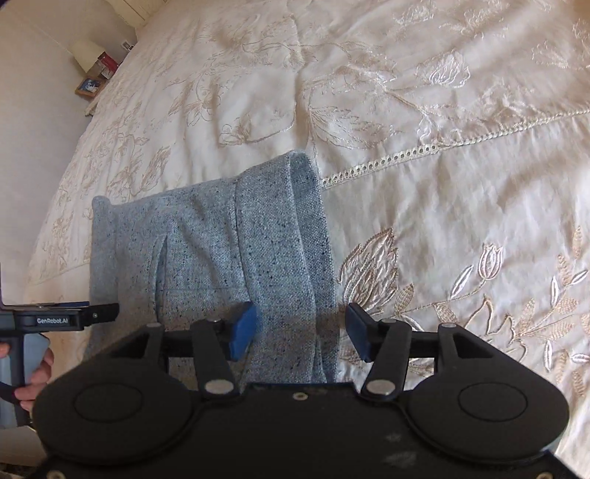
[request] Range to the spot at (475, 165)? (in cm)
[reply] 14.2 centimetres
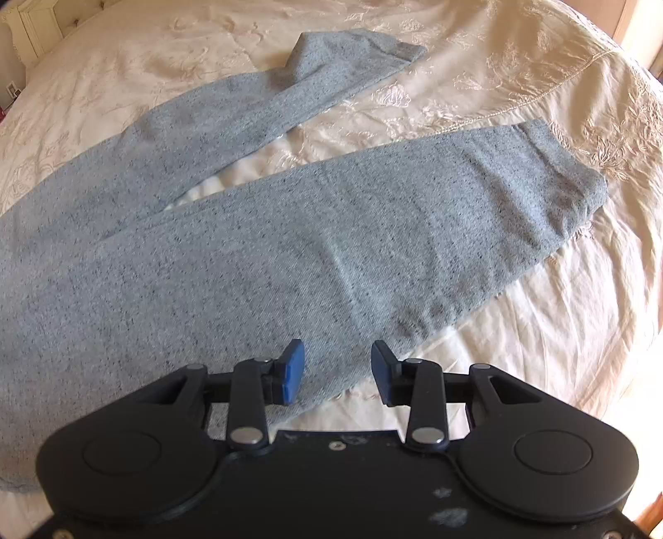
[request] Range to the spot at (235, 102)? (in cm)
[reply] 29.0 centimetres
